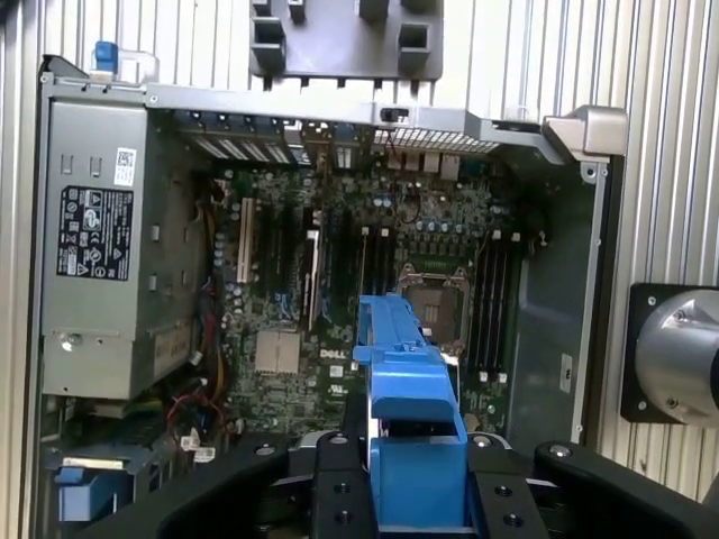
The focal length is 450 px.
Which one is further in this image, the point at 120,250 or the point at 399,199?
the point at 399,199

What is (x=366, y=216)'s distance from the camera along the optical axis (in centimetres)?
46.2

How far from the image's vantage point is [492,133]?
0.33 m

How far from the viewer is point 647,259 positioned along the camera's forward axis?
0.50m

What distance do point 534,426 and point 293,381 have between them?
0.793ft

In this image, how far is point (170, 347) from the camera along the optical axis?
38.8 cm

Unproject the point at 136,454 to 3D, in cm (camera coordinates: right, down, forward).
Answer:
(-17.9, 14.4, 35.5)

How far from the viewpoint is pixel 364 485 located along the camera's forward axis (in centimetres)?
9.6

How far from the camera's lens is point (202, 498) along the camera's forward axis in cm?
9.1

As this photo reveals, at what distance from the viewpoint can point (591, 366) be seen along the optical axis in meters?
0.34

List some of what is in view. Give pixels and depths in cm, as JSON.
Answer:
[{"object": "motherboard", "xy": [337, 291], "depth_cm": 46.5}]

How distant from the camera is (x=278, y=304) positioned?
46.6 cm

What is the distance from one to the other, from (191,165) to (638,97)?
1.562 ft

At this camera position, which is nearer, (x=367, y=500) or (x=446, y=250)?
(x=367, y=500)

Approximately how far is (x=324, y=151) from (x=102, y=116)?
166 mm

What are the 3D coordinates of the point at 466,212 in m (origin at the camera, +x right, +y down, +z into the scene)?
(0.113, -0.066, 0.466)

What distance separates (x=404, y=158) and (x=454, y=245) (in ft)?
0.34

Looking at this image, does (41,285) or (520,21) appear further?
(520,21)
